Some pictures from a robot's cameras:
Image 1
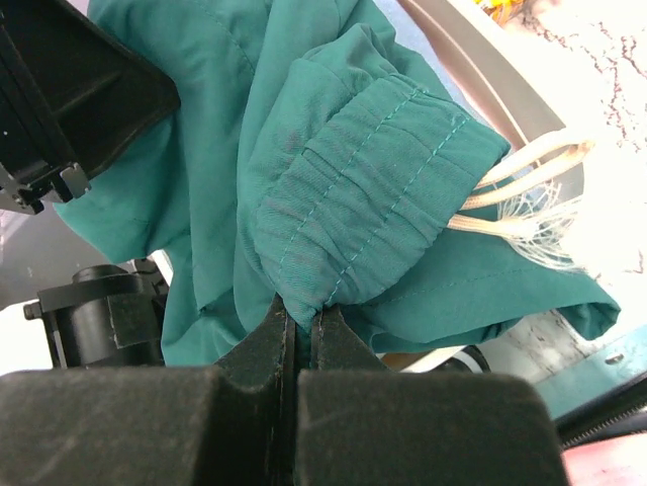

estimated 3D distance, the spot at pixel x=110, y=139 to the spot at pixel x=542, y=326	11.1 inches
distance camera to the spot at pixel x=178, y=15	6.2 inches
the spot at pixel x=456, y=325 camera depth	5.6 inches
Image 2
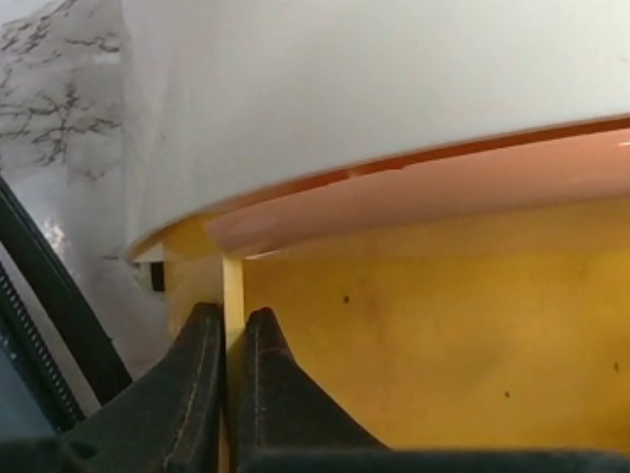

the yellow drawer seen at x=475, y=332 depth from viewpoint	9.4 inches
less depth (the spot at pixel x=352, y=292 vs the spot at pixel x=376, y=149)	the spot at pixel x=376, y=149
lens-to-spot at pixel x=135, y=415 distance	3.4 inches
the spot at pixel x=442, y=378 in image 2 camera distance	9.1 inches
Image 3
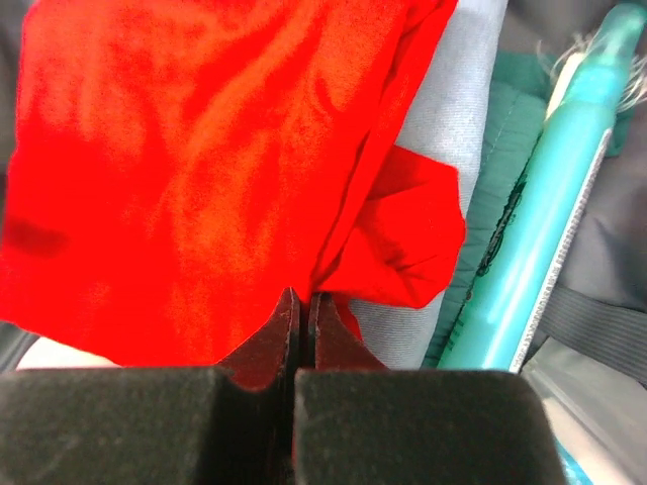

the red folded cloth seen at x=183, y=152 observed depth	7.2 inches
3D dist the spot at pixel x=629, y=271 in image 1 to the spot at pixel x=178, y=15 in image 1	11.7 inches
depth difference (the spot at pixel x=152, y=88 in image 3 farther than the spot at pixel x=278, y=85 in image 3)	1.0 inches
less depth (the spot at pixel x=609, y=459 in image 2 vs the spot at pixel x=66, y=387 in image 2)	the spot at pixel x=609, y=459 in image 2
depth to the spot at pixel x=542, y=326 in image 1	10.8 inches
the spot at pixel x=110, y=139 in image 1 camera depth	5.9 inches
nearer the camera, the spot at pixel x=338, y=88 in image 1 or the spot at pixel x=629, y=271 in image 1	the spot at pixel x=338, y=88 in image 1
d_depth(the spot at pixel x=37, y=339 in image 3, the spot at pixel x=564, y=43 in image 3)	4.2 inches
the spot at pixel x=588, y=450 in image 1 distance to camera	8.4 inches
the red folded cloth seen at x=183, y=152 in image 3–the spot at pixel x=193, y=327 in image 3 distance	3.2 inches
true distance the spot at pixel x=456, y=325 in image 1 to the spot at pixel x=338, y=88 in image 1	3.5 inches
